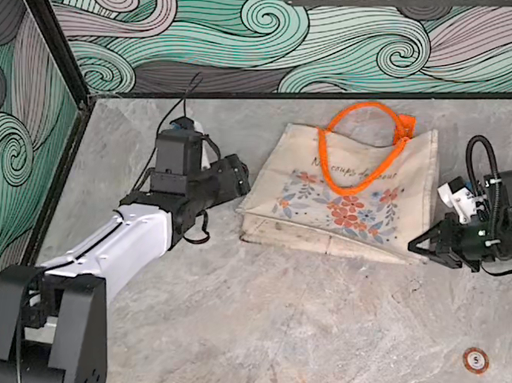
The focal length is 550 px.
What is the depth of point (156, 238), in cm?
63.3
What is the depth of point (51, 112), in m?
1.16
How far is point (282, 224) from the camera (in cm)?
97.0
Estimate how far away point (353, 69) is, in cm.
123.1
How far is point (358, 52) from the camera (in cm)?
120.7
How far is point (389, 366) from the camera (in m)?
0.86
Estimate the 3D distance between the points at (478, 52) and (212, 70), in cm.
59.1
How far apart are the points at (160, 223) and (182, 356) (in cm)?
34.6
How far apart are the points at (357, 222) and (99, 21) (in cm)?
67.5
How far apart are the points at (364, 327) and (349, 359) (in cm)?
6.0
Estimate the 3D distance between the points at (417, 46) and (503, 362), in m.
0.65
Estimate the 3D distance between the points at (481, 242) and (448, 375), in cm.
21.4
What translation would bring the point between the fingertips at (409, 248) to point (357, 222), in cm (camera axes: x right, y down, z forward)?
-8.4, -3.6, 4.9
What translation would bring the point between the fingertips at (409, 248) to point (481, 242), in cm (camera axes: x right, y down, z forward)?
9.1, -2.9, -10.7
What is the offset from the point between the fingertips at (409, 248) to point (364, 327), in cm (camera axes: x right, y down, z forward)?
-7.8, 12.5, -2.9
